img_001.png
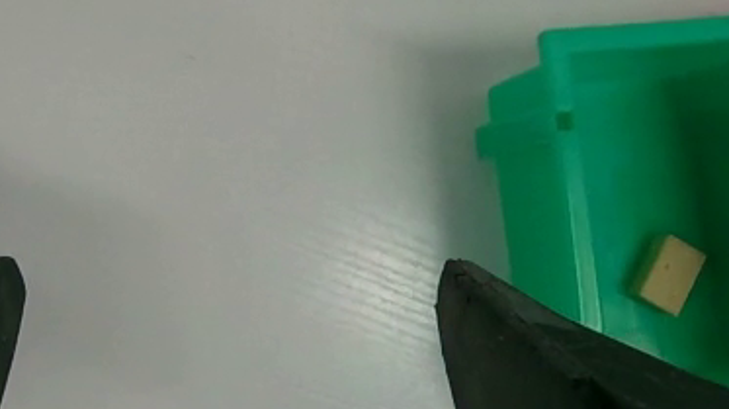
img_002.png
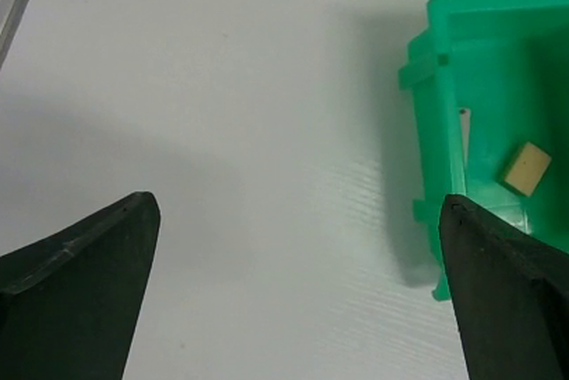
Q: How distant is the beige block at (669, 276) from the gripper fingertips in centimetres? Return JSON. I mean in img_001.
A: {"result_cm": 27}
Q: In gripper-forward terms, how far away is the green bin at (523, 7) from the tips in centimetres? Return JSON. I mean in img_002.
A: {"result_cm": 17}
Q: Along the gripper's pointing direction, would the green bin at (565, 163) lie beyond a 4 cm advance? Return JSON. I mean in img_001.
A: {"result": true}
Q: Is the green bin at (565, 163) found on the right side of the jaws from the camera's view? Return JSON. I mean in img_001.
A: {"result": true}
